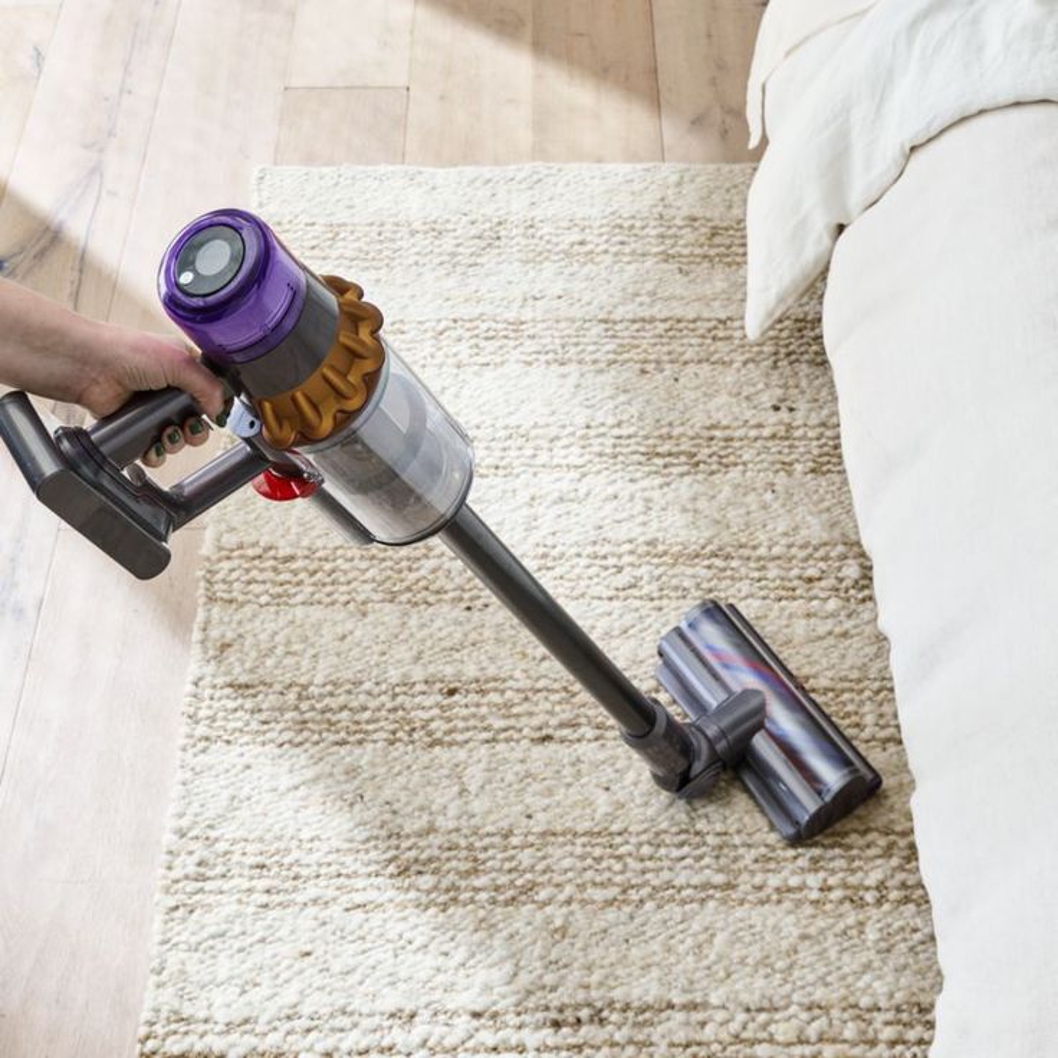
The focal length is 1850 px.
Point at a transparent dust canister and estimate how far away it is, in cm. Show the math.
Location: (397, 459)
Edges: (387, 342), (404, 542)
Size in the image = sqrt((404 - 387)^2 + (542 - 342)^2) = 201 px
Real size: about 15.6 cm
Distance = focal length * real size / size in the image = 1850 * 15.6 / 201 = 143.6 cm
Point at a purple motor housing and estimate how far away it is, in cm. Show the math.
Location: (232, 286)
Edges: (197, 219), (265, 352)
Size in the image = sqrt((265 - 197)^2 + (352 - 219)^2) = 149 px
Real size: about 10.6 cm
Distance = focal length * real size / size in the image = 1850 * 10.6 / 149 = 131.6 cm
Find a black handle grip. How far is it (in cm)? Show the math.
Location: (141, 423)
Edges: (97, 447), (190, 396)
Size in the image = sqrt((190 - 97)^2 + (447 - 396)^2) = 106 px
Real size: about 7.8 cm
Distance = focal length * real size / size in the image = 1850 * 7.8 / 106 = 136.1 cm
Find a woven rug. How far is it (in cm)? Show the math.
Location: (472, 741)
Edges: (493, 1057), (594, 173)
Size in the image = sqrt((594 - 493)^2 + (1057 - 173)^2) = 890 px
Real size: about 103.7 cm
Distance = focal length * real size / size in the image = 1850 * 103.7 / 890 = 215.6 cm
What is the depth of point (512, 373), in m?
2.435
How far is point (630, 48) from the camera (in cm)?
284.0
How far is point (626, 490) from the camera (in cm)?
231.7
